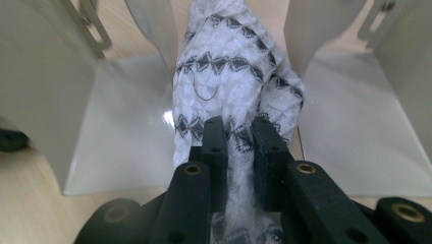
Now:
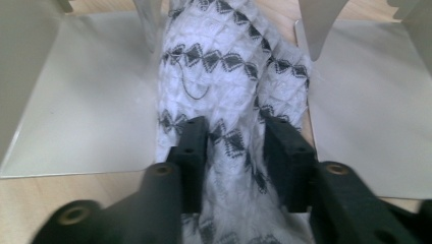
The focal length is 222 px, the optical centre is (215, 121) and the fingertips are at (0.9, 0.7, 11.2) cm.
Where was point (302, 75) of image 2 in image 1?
[298, 95]
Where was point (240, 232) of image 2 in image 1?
[251, 228]
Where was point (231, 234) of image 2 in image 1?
[242, 229]
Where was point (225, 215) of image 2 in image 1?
[236, 209]
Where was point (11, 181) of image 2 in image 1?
[74, 198]
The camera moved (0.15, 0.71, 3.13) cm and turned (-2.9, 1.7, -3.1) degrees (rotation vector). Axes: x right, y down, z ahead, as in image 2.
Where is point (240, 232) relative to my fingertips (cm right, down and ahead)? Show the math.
Match in image 1: (251, 228)
Lens distortion: small
Without the rotation = (251, 228) rotated by (2.9, -1.7, 3.1) degrees = (238, 216)
Shift in y = 216 - 232 = -16 px
Pixels from centre = 216 - 121 = 95 px
Depth = (focal length * move down - pixels from centre * move ahead) / shift = (222 * 0.71 - 95 * 3.13) / (-16) = (157.62 - 297.35) / (-16) = -139.73 / (-16) = 8.7 cm
Right of the camera = (x - centre x) * depth / focal length = (240 - 215) * 8.7 / 222 = 1.0 cm
Down from the camera = (y - centre y) * depth / focal length = (232 - 121) * 8.7 / 222 = 4.3 cm
From the fingertips = (right, down, depth) - fingertips = (1.0, 4.3, 8.7) - (0.9, 0.7, 11.2) = (0.1, 3.6, -2.5) cm
Between the fingers? no
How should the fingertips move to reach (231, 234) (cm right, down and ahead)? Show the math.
Match in image 1: (242, 229)
Lens distortion: small
Without the rotation = (242, 229) rotated by (2.9, -1.7, 3.1) degrees = (229, 216)
Shift in y = 216 - 234 = -18 px
Pixels from centre = 216 - 121 = 95 px
Depth = (focal length * move down - pixels from centre * move ahead) / shift = (222 * 0.71 - 95 * 3.13) / (-18) = (157.62 - 297.35) / (-18) = -139.73 / (-18) = 7.8 cm
Right of the camera = (x - centre x) * depth / focal length = (231 - 215) * 7.8 / 222 = 0.6 cm
Down from the camera = (y - centre y) * depth / focal length = (234 - 121) * 7.8 / 222 = 4.0 cm
From the fingertips = (right, down, depth) - fingertips = (0.6, 4.0, 7.8) - (0.9, 0.7, 11.2) = (-0.3, 3.3, -3.4) cm
Between the fingers? no
